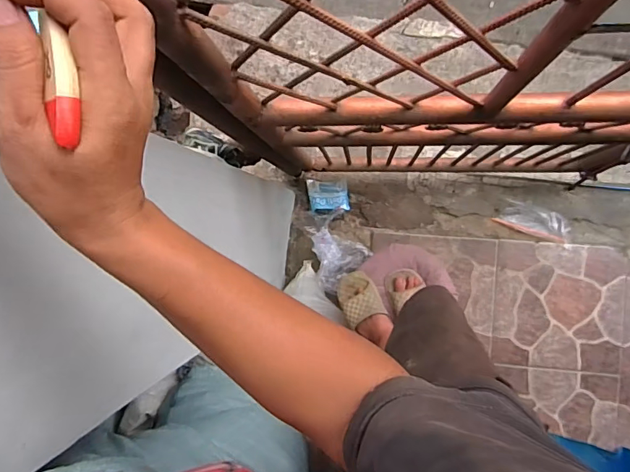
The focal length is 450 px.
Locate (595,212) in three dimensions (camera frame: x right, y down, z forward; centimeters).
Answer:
(92.3, -7.7, 144.4)

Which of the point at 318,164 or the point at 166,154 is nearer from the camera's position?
the point at 166,154

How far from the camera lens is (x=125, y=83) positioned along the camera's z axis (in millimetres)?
227

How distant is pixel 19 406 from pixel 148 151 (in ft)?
1.057

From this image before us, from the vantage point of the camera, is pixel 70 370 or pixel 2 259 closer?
pixel 2 259

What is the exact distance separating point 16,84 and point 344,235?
4.271 feet

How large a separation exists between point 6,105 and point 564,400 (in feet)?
5.420

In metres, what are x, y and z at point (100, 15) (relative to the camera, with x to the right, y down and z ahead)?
(-0.098, -0.101, 0.215)

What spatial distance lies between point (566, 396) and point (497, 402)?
136.2 centimetres

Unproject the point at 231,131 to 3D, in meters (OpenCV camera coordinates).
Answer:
(-0.143, -0.180, 0.792)

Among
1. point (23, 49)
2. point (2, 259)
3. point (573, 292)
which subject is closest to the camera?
point (23, 49)

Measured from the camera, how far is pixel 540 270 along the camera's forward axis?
140.2cm

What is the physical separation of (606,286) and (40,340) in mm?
1537

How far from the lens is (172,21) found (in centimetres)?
42.5

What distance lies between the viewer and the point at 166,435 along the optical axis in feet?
2.073

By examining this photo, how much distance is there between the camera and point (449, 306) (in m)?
0.736

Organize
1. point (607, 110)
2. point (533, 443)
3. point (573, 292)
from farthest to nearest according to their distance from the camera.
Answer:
point (573, 292), point (607, 110), point (533, 443)

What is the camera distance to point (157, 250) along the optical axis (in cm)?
25.7

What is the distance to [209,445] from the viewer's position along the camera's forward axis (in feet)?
2.078

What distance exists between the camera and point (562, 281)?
1.400m

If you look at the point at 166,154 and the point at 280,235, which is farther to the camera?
the point at 280,235

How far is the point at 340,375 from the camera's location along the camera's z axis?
288 mm

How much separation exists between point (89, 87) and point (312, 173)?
4.360 feet
